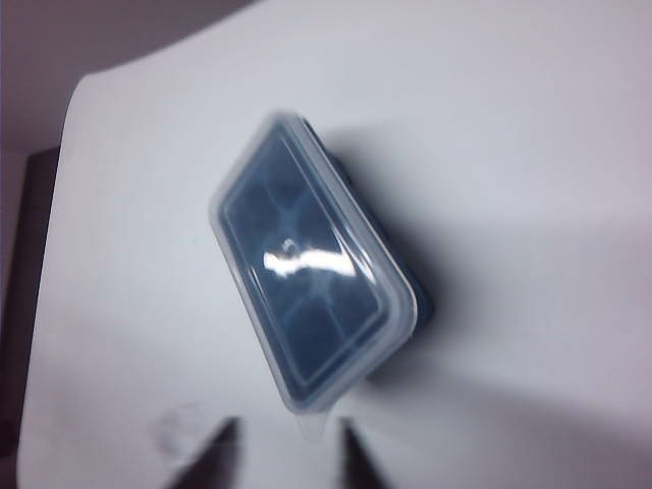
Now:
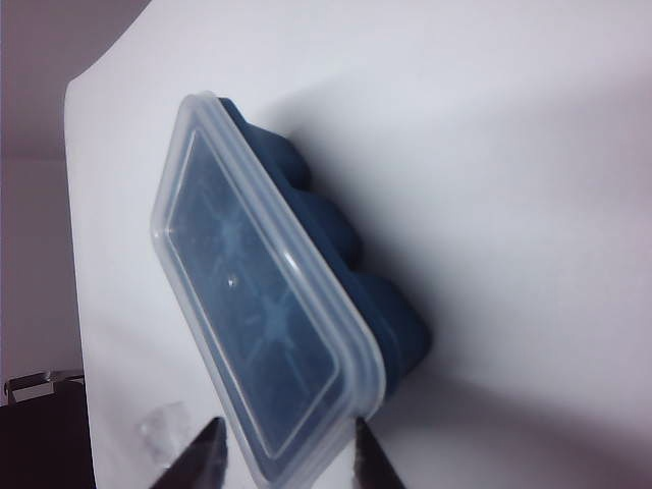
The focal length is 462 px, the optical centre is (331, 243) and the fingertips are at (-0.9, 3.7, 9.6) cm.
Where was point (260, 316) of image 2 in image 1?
[308, 276]
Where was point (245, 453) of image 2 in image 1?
[277, 383]
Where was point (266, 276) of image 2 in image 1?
[318, 247]
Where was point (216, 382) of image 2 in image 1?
[257, 330]
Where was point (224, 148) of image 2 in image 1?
[302, 150]
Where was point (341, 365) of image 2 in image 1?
[383, 303]
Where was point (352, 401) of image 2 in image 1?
[390, 333]
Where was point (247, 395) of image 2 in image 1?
[286, 338]
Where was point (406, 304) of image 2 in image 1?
[419, 277]
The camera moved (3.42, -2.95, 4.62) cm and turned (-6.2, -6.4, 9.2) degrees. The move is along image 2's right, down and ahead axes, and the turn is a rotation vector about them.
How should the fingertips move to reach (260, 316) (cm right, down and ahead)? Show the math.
Same point in image 1: (308, 276)
Lens distortion: small
With the camera's turn undone = (308, 276) rotated by (6.2, 6.4, -9.2) degrees = (361, 225)
Parallax in x = 361 - 260 = 101 px
Pixels from centre = 361 - 331 = 30 px
Depth = (focal length × move right - pixels from centre × move ahead) / parallax = (462 × 3.42 - 30 × 4.62) / 101 = (1580.04 - 138.6) / 101 = 1441.44 / 101 = 14.3 cm
Right of the camera = (x - centre x) × depth / focal length = (260 - 331) × 14.3 / 462 = -2.2 cm
Down from the camera = (y - centre y) × depth / focal length = (316 - 243) × 14.3 / 462 = 2.3 cm
From the fingertips = (right, down, depth) - fingertips = (-2.2, 2.3, 14.3) - (-0.9, 3.7, 9.6) = (-1.3, -1.4, 4.7) cm
Is that point where the fingertips would close? no
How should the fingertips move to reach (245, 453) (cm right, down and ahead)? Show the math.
Same point in image 1: (277, 383)
Lens distortion: small
With the camera's turn undone = (277, 383) rotated by (6.2, 6.4, -9.2) degrees = (348, 332)
Parallax in y = 332 - 453 = -121 px
Pixels from centre = 332 - 243 = 89 px
Depth = (focal length × move down - pixels from centre × move ahead) / parallax = (462 × (-2.95) - 89 × 4.62) / (-121) = (-1362.9 - 411.18) / (-121) = -1774.08 / (-121) = 14.7 cm
Right of the camera = (x - centre x) × depth / focal length = (245 - 331) × 14.7 / 462 = -2.7 cm
Down from the camera = (y - centre y) × depth / focal length = (453 - 243) × 14.7 / 462 = 6.7 cm
From the fingertips = (right, down, depth) - fingertips = (-2.7, 6.7, 14.7) - (-0.9, 3.7, 9.6) = (-1.8, 3.0, 5.1) cm
Is that point where the fingertips would close? no
